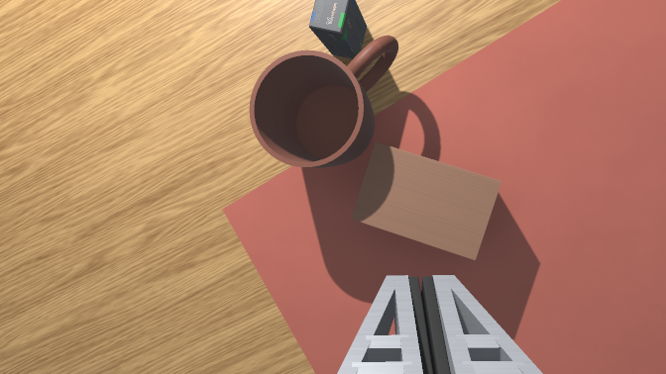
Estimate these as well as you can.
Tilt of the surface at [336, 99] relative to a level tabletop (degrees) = 0 degrees
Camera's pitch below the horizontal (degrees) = 79 degrees
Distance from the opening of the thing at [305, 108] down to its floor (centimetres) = 8.8 centimeters
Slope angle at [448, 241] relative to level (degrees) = 0 degrees
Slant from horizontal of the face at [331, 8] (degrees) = 0 degrees
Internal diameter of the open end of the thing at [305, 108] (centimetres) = 6.5 centimeters
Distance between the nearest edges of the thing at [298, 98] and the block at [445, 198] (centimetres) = 0.8 centimeters
